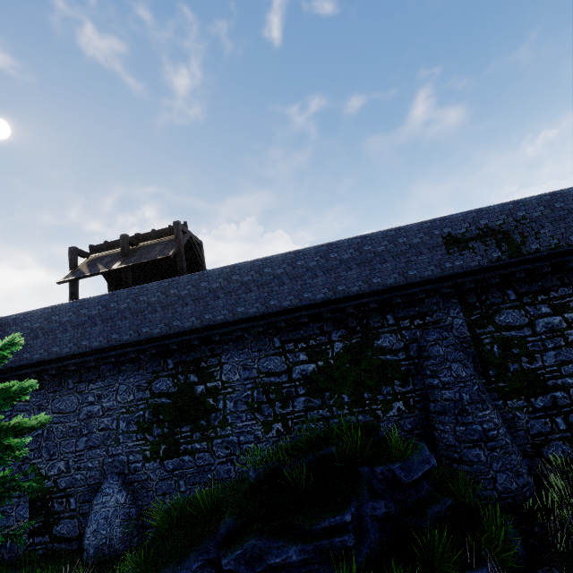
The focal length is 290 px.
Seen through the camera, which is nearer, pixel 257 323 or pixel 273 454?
pixel 273 454

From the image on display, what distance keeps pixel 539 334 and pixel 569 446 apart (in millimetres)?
4074

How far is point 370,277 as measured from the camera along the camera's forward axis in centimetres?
1224

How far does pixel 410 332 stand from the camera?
39.5ft

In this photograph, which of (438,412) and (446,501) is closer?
(446,501)

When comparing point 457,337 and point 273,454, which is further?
point 457,337

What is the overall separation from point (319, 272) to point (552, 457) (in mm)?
10558

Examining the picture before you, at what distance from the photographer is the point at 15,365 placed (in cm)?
1346

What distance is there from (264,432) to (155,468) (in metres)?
4.98

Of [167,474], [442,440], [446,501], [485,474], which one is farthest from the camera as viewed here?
[167,474]

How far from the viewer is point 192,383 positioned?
503 inches

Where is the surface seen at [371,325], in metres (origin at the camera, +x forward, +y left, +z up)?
(12.30, -3.63, -1.67)

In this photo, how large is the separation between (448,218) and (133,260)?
583 inches

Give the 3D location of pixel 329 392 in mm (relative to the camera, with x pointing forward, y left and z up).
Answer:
(11961, -1813, -4429)

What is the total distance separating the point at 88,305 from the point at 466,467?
16.8 metres

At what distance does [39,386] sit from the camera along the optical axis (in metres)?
13.5

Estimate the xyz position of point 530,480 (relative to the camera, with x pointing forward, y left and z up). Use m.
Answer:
(9.34, -7.95, -6.32)

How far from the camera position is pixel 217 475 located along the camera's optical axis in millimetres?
11852

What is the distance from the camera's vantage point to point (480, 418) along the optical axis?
388 inches

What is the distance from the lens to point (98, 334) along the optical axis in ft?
43.6

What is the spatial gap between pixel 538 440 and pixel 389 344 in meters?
6.20

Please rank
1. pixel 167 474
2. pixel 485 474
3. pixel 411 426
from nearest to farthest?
pixel 485 474
pixel 411 426
pixel 167 474

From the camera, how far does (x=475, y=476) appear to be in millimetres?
9320
